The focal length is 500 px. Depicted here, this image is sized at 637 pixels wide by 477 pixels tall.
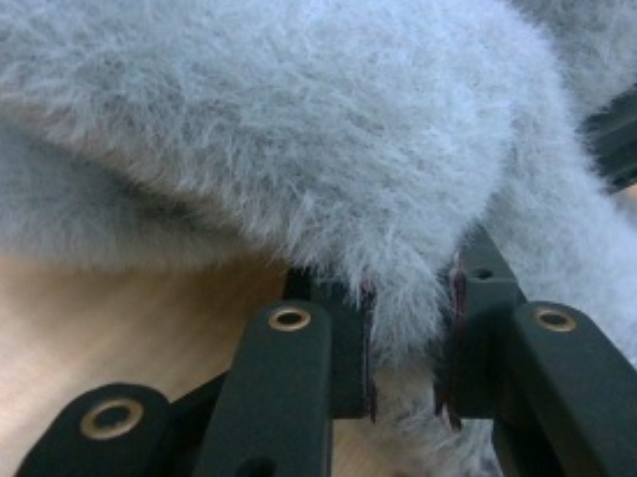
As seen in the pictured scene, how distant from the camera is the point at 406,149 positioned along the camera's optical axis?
0.08 m

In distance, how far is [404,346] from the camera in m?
0.09

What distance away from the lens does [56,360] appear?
13.9 centimetres

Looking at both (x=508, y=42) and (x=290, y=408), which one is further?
(x=508, y=42)

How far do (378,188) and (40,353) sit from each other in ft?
0.35

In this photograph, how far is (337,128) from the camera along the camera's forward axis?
8.0 cm

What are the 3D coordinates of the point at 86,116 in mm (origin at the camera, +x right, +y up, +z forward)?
(-34, 18, 75)

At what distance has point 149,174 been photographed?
0.268 ft

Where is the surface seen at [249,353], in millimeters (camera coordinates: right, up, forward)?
(-9, -15, 68)

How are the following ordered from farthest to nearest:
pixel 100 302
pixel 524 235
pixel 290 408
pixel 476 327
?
pixel 100 302
pixel 524 235
pixel 476 327
pixel 290 408

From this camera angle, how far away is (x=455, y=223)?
3.56 inches

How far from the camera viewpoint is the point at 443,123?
0.282 feet

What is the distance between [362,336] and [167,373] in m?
0.08

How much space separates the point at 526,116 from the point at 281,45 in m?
0.05

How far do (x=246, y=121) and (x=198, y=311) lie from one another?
0.09 metres

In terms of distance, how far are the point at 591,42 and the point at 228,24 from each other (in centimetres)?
9.8

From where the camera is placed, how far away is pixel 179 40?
76 mm

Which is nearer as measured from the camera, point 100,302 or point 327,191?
point 327,191

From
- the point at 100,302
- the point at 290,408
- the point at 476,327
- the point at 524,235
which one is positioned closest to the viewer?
the point at 290,408

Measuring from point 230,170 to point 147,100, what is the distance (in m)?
0.02

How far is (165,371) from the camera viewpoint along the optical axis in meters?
0.14

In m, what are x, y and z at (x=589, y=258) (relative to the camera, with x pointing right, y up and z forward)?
(0.063, -0.005, 0.114)

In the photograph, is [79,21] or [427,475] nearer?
[79,21]
